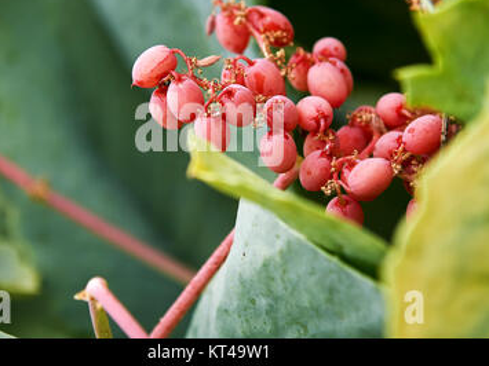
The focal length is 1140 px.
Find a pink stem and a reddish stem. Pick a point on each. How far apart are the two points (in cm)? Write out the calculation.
Pink stem: at (193, 291), depth ~ 27.0 cm
Reddish stem: at (115, 308), depth ~ 28.0 cm
Difference in the image plane ~ 2.0 cm
Depth difference = 28.0 - 27.0 = 1.0 cm
Straight-line distance = sqrt(difference in the image plane**2 + depth difference**2) = sqrt(2.0**2 + 1.0**2) = 2.2 cm
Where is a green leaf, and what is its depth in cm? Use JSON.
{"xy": [287, 208], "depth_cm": 22.3}
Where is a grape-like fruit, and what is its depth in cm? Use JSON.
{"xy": [185, 98], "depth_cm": 26.0}
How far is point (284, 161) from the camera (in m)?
0.259
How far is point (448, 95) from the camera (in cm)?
22.0
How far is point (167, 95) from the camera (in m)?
0.265
